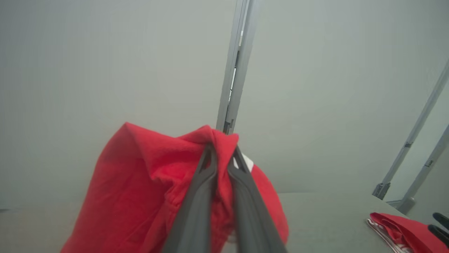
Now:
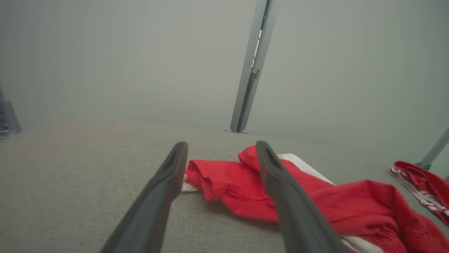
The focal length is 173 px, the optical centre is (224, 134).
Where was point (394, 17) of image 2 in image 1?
[350, 64]
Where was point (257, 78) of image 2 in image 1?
[232, 127]
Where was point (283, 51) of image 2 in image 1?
[255, 98]
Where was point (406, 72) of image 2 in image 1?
[363, 109]
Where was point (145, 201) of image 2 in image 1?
on the gripper
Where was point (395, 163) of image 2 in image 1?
[371, 215]
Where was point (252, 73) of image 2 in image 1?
[226, 122]
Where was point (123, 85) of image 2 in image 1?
[83, 142]
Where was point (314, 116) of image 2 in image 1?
[288, 154]
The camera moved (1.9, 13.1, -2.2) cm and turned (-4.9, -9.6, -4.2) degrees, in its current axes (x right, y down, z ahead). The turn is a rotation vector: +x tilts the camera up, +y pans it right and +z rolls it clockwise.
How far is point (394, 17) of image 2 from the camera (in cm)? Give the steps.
Same point in image 1: (350, 64)
Lens distortion: too large to triangulate
Depth by eye ≈ 58.1 cm
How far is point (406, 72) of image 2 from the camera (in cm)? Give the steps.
Same point in image 1: (363, 109)
Lens distortion: too large to triangulate
Depth by eye ≈ 67.4 cm
